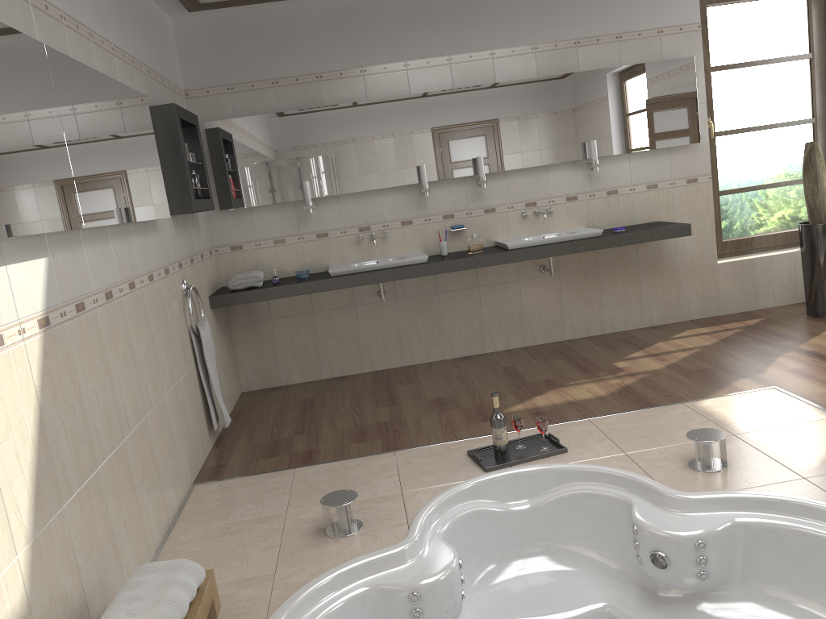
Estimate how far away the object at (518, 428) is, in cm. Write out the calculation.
Edges: (517, 414), (519, 449)
Physical size ≈ 16.2 cm
Size in pixels = √((519 − 517)² + (449 − 414)²) = 35 px
Focal length ≈ 720 px
Depth = focal length × physical size / size in pixels = 720 × 16.2 / 35 = 333.3 cm
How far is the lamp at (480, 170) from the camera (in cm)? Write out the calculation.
Edges: (479, 155), (482, 188)
Physical size ≈ 22.3 cm
Size in pixels = √((482 − 479)² + (188 − 155)²) = 33 px
Depth = focal length × physical size / size in pixels = 720 × 22.3 / 33 = 486.5 cm
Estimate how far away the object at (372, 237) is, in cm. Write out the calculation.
Edges: (356, 239), (390, 235)
Physical size ≈ 23.7 cm
Size in pixels = √((390 − 356)² + (239 − 235)²) = 34 px
Depth = focal length × physical size / size in pixels = 720 × 23.7 / 34 = 501.9 cm
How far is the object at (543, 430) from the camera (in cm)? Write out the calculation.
Edges: (540, 415), (547, 448)
Physical size ≈ 15.6 cm
Size in pixels = √((547 − 540)² + (448 − 415)²) = 34 px
Depth = focal length × physical size / size in pixels = 720 × 15.6 / 34 = 330.4 cm
